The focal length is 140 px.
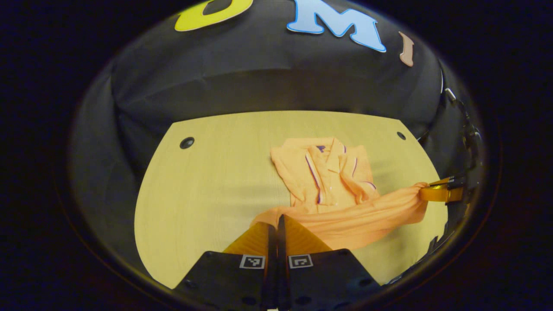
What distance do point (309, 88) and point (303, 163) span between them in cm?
33.0

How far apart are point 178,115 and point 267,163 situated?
0.485 metres

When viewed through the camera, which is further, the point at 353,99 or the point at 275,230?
the point at 353,99

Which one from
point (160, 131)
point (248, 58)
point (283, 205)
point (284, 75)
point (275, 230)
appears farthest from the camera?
point (160, 131)

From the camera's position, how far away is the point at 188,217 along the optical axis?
25.4cm

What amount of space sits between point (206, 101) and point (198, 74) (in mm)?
133

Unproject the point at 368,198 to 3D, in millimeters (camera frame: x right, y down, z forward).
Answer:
(214, 105, 258)

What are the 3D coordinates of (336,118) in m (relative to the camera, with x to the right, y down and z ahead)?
(0.247, -0.186, 0.512)

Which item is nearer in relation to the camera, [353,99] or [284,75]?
[284,75]

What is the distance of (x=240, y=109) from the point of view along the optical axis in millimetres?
503

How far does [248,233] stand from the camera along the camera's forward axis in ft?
0.343

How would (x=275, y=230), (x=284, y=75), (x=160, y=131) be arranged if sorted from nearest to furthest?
1. (x=275, y=230)
2. (x=284, y=75)
3. (x=160, y=131)

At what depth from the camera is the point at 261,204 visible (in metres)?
0.286

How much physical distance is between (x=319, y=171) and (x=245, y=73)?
42.5 cm

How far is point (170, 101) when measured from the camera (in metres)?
0.407

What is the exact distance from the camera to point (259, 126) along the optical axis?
1.521 feet

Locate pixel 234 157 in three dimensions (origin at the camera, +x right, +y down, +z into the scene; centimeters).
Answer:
(-11.7, -0.4, 37.6)

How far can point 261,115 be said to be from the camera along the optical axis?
505 millimetres

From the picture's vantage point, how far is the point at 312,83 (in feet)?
1.402

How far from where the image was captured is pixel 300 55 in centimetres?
33.6

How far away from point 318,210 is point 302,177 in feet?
0.309

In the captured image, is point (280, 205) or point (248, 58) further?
point (248, 58)

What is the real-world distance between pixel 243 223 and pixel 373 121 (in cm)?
68.9
